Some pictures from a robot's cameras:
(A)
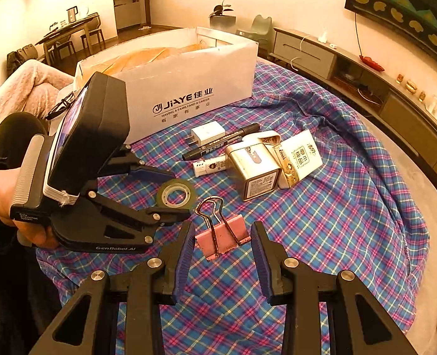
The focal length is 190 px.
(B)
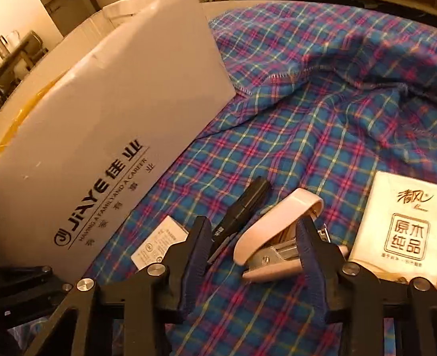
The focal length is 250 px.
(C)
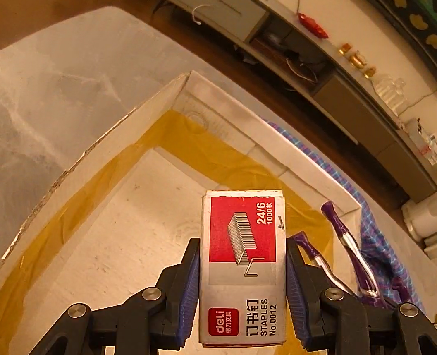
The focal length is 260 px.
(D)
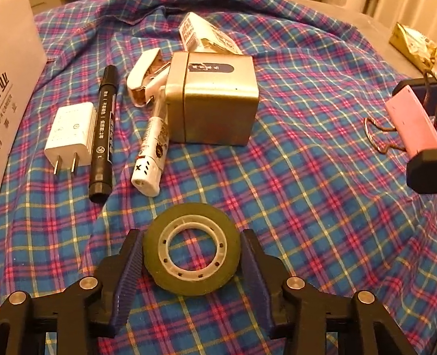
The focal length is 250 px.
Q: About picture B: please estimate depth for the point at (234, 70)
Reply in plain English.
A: The point at (234, 70) sits about 25.0cm away.
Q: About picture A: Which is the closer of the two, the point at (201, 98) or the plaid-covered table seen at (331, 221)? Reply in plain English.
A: It looks like the plaid-covered table seen at (331, 221) is nearer.
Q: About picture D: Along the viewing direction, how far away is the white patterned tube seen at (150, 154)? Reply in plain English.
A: The depth is 13.4cm.
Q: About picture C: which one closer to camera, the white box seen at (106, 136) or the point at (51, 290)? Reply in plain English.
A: the white box seen at (106, 136)
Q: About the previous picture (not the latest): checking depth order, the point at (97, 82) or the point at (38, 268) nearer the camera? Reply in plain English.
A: I'd say the point at (38, 268).
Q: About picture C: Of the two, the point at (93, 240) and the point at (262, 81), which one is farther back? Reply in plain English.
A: My answer is the point at (262, 81).
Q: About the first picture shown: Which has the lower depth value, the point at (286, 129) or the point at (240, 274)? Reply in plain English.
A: The point at (240, 274) is the nearer one.
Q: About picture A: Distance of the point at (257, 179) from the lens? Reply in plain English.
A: I'd say 19.6cm.
